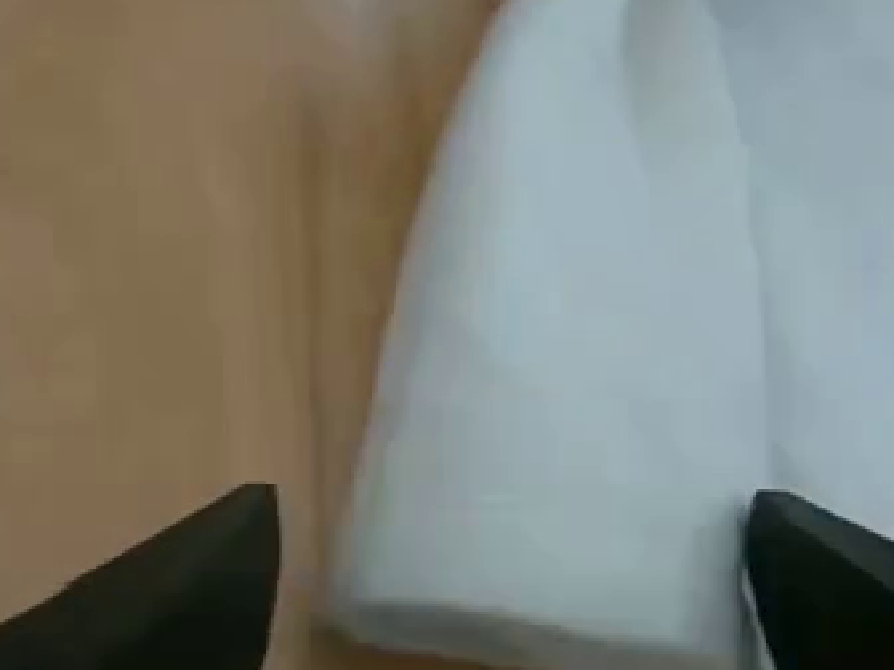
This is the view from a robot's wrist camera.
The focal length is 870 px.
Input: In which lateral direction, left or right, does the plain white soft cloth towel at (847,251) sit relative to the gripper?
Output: Right.
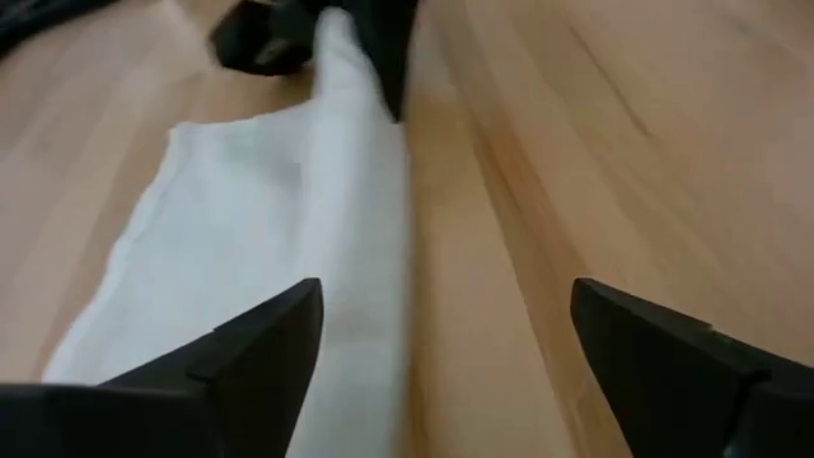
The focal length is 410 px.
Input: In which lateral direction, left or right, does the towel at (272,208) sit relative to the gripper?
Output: Left.
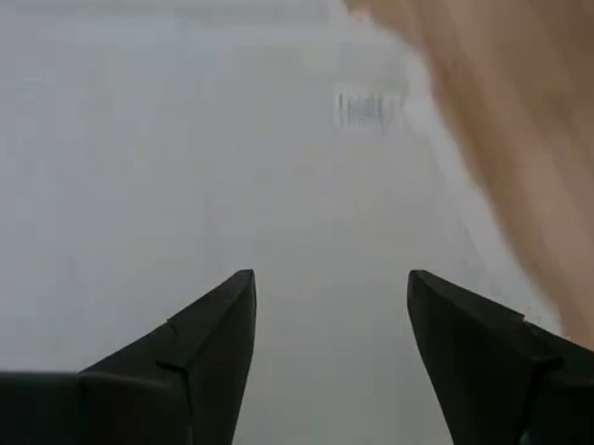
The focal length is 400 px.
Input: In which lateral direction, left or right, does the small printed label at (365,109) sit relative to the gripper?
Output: Right.
